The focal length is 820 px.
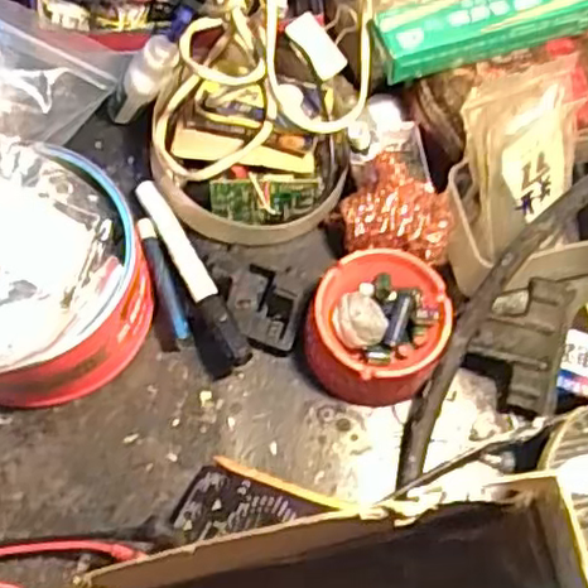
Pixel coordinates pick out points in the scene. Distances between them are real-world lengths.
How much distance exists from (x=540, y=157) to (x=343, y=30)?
0.481 feet

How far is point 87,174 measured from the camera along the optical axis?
451 mm

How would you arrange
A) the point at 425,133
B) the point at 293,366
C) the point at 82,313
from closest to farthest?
1. the point at 82,313
2. the point at 293,366
3. the point at 425,133

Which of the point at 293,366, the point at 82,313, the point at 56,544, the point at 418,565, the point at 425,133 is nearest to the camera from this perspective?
the point at 418,565

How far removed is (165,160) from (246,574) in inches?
10.17

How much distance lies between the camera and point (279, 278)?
1.696 ft

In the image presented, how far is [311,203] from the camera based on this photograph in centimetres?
51.1

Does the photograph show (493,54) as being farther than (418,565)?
Yes

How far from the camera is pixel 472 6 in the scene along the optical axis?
503 millimetres

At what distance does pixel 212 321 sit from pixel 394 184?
0.134 m

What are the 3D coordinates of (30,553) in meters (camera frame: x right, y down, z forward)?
(-0.142, 0.139, 0.454)

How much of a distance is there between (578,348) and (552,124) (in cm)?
13.1

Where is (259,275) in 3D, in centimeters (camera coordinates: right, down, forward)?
(-2.2, -1.2, 52.2)

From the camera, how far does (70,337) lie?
0.414m

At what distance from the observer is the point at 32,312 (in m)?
0.430

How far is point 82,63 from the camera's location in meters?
0.525

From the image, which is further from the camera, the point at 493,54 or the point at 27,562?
the point at 493,54

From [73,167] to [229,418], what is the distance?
0.168 meters

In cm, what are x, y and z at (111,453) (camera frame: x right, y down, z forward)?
(-10.5, 9.1, 48.0)

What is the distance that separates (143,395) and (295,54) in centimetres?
23.2

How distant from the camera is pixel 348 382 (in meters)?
0.472

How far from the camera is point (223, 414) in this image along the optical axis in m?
0.490

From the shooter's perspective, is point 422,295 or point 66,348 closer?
point 66,348
